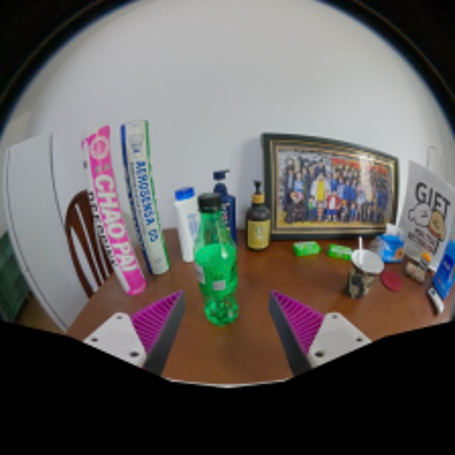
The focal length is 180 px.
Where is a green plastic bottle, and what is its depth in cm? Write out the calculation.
Position in the image: (216, 252)
Edges: (196, 260), (236, 259)
Span in pixels = sqrt((236 - 196)^2 + (260 - 259)^2) = 40 px
Physical span ≈ 5.7 cm
Depth = focal length * physical span / span in pixels = 180 * 5.7 / 40 = 25.6 cm
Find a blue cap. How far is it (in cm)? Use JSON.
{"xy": [183, 193], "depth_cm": 44.3}
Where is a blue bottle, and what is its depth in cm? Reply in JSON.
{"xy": [228, 202], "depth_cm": 46.9}
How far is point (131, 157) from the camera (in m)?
0.322
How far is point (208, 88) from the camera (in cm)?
47.5
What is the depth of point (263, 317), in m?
0.320
